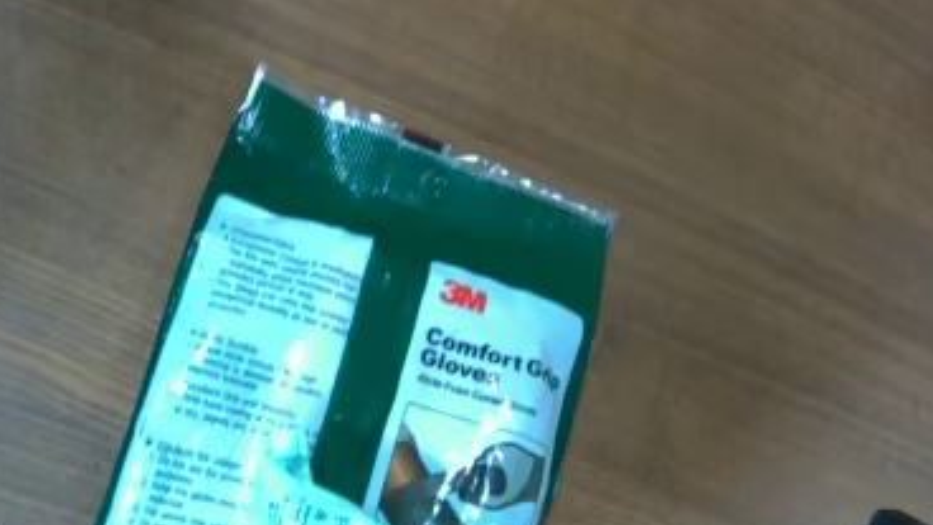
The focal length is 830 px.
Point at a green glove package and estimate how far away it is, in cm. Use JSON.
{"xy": [384, 308], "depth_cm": 26.1}
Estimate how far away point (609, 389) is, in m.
0.293
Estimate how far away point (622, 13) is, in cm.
33.1
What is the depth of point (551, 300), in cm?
28.3
